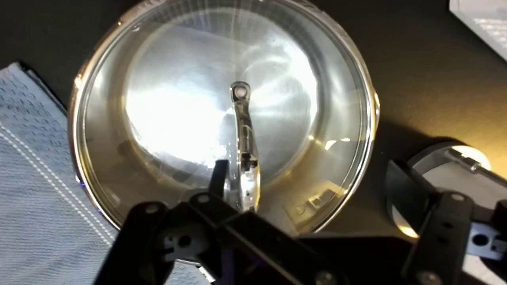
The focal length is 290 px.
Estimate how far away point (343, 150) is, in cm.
31.7
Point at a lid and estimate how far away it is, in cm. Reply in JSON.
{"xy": [185, 46], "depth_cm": 30.7}
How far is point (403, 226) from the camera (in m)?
0.45
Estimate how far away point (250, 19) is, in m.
0.30
